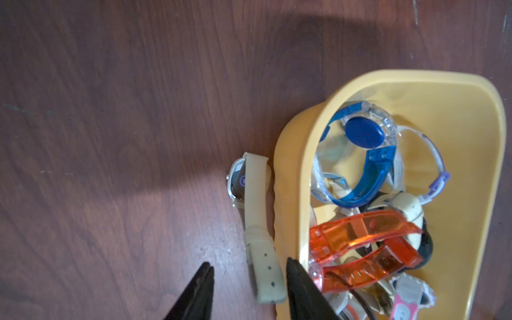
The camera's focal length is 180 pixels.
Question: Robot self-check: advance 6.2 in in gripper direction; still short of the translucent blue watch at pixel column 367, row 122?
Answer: no

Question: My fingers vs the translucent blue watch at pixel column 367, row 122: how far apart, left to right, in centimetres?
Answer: 8.3 right

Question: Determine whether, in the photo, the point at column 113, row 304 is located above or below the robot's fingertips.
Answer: below

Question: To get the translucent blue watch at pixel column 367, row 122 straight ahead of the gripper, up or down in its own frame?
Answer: up

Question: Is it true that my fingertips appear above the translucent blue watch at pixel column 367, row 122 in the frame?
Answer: no

